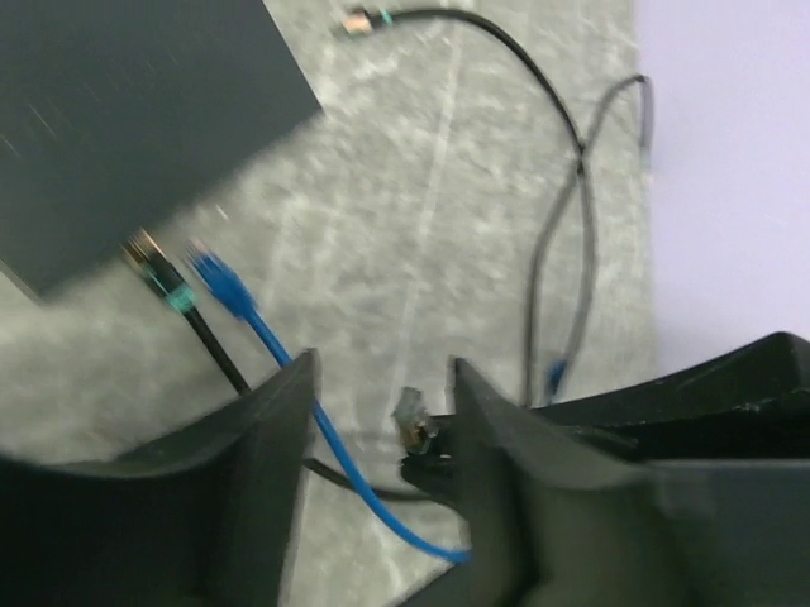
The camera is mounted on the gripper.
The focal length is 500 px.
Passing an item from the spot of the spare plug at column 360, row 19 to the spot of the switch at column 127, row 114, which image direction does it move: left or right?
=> Left.
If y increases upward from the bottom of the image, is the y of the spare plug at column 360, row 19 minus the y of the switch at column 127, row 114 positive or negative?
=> Positive.
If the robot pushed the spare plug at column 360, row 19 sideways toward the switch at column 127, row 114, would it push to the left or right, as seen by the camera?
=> Left.
